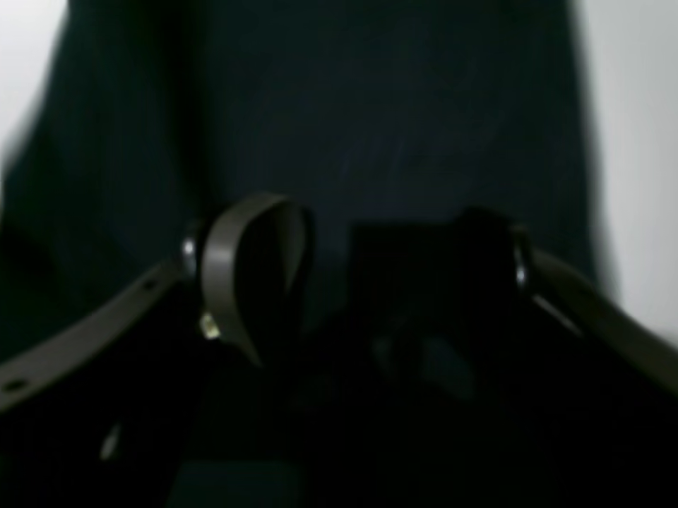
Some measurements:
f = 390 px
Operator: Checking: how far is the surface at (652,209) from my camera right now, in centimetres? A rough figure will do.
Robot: 13
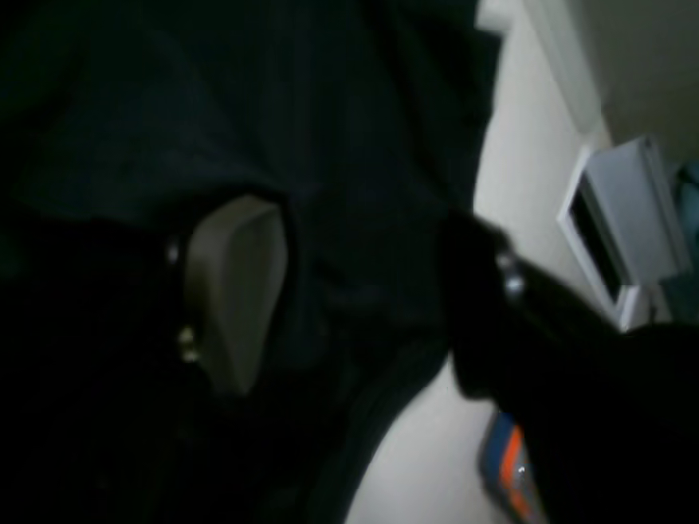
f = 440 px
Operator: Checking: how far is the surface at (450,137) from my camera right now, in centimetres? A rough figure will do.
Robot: 24
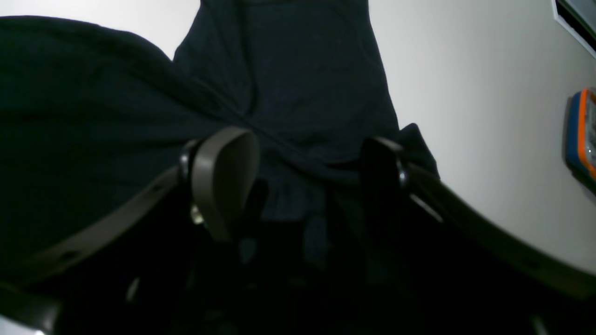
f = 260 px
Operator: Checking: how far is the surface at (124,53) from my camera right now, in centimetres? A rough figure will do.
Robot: 18
